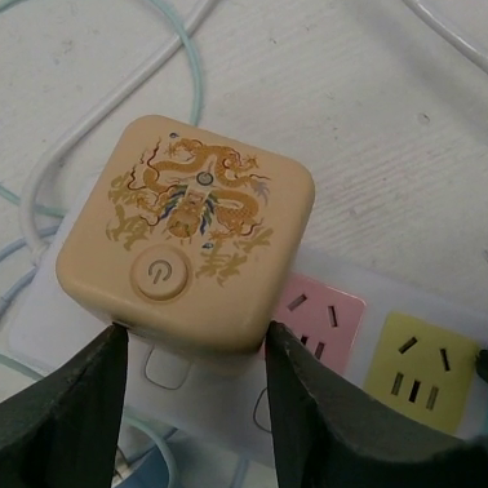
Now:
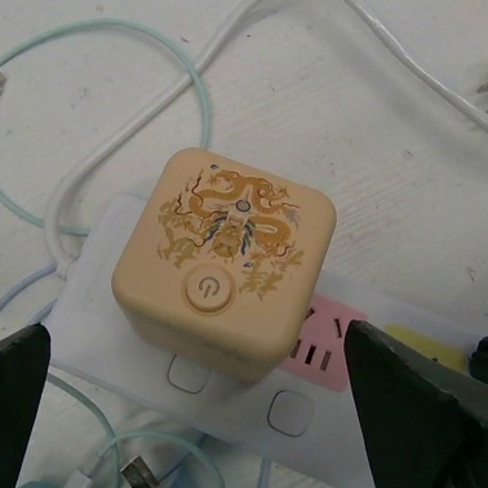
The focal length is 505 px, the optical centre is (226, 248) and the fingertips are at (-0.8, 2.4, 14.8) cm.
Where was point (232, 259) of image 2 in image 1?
[190, 240]
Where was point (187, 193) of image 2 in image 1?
[142, 165]
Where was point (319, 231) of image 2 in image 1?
[294, 207]
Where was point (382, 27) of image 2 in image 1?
out of view
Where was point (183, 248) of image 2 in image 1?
[135, 228]
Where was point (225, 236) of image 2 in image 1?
[182, 214]
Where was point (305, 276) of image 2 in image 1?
[274, 259]
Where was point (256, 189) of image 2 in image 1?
[220, 159]
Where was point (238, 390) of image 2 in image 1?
[219, 386]
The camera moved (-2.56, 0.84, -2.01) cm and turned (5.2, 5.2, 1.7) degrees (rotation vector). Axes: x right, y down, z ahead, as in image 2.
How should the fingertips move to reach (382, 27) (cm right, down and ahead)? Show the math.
Same point in image 1: out of view, so can't triangulate
Depth: about 24.2 cm
Right of the camera: about 7.6 cm
Down from the camera: about -10.7 cm
From the fingertips = (right, down, depth) - fingertips = (7.6, -10.7, 24.2) - (-0.8, 2.4, 14.8) = (8.4, -13.1, 9.4) cm
Would the fingertips close on that exact spot? no
